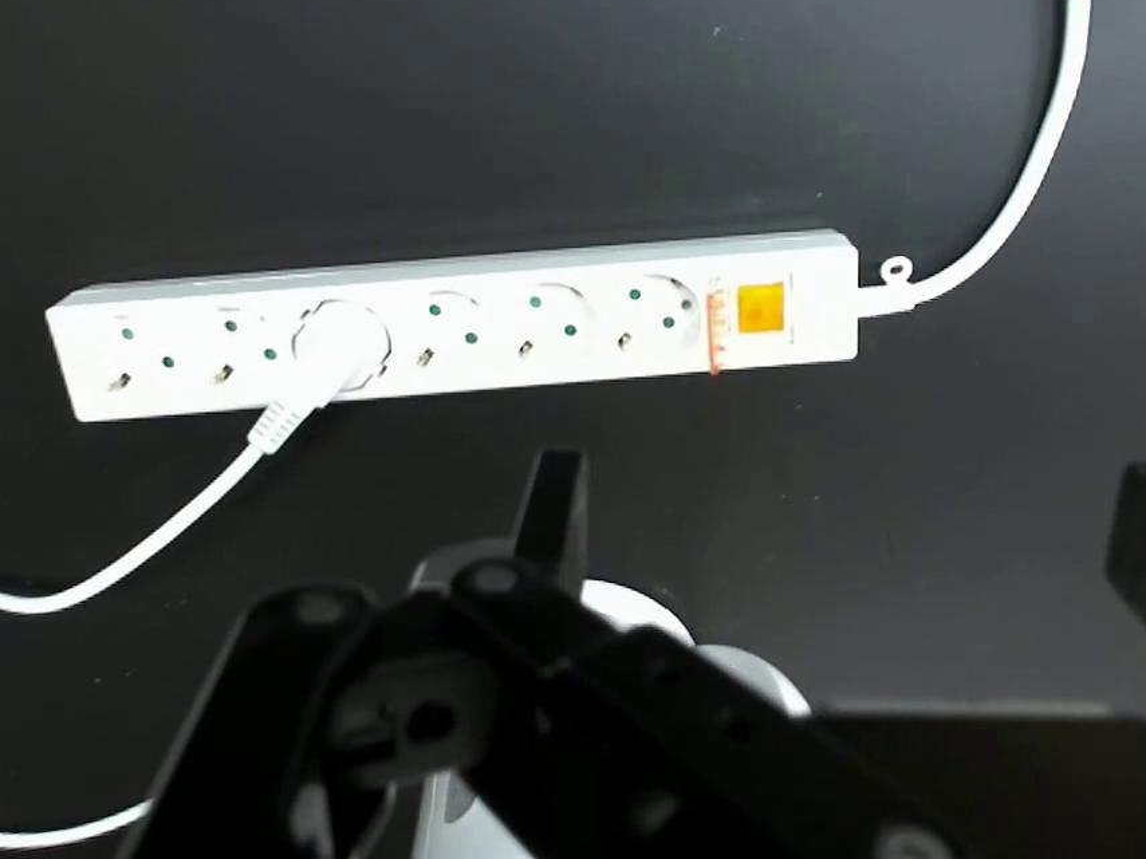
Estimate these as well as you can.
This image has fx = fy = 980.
Tell me how long the long white power strip located at (739, 300) is, end to end.
Options: 0.646 m | 1.295 m | 0.322 m | 0.161 m
0.322 m
how wide the long white power strip located at (739, 300) is?
Options: 0.033 m | 0.090 m | 0.054 m
0.054 m
camera to the long white power strip located at (739, 300) distance pls
Options: 3.730 m | 0.851 m | 1.781 m | 0.406 m
0.406 m
